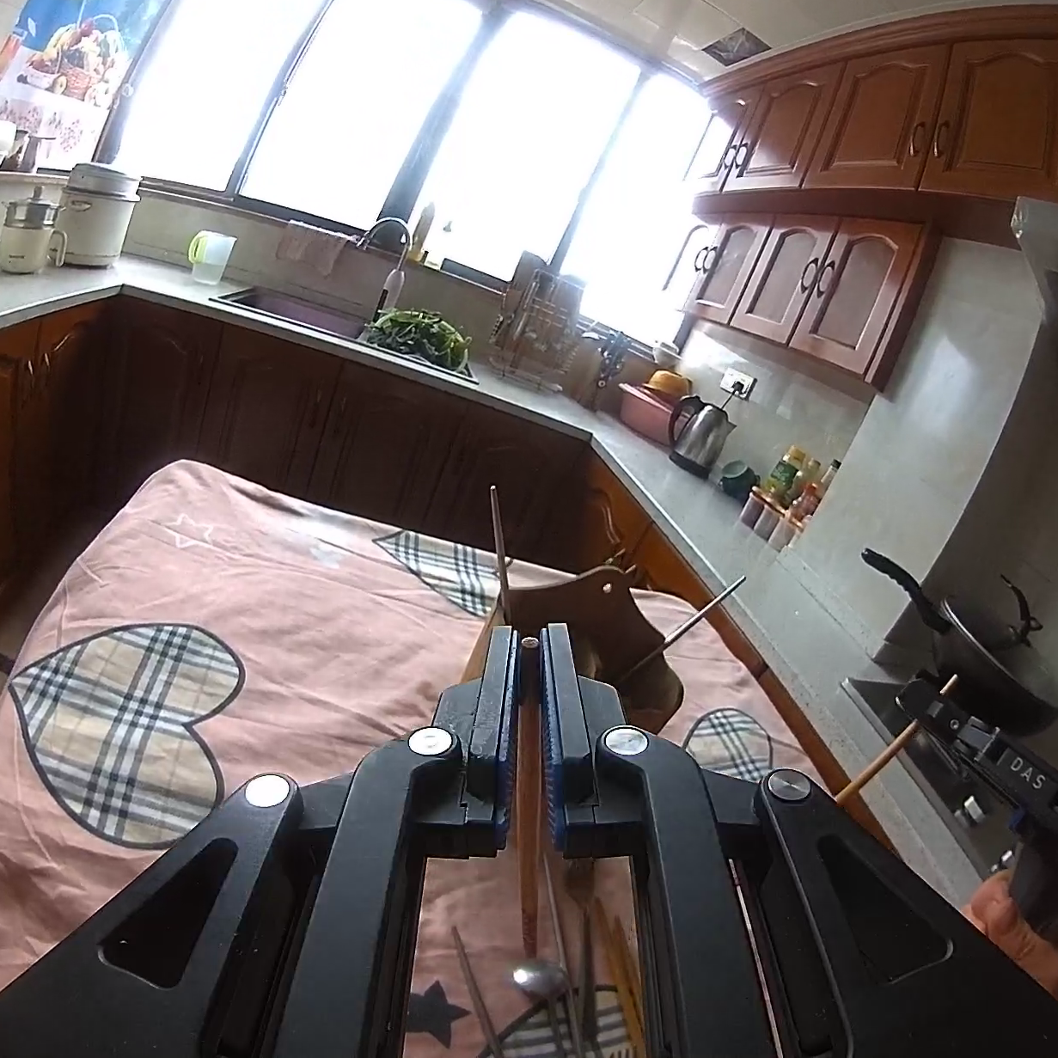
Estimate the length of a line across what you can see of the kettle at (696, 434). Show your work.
Actual size: about 18.9 cm
Opposite edges: (670, 419), (721, 448)
Size in the image = sqrt((721 - 670)^2 + (448 - 419)^2) = 59 px
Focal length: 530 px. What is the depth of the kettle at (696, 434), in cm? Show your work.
Depth = focal length * actual size / size in the image = 530 * 18.9 / 59 = 169.8 cm
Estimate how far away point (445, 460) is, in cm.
144.9
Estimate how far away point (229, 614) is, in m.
0.407
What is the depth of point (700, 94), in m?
1.659
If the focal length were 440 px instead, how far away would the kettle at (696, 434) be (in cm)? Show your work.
Depth = focal length * actual size / size in the image = 440 * 18.9 / 59 = 140.9 cm
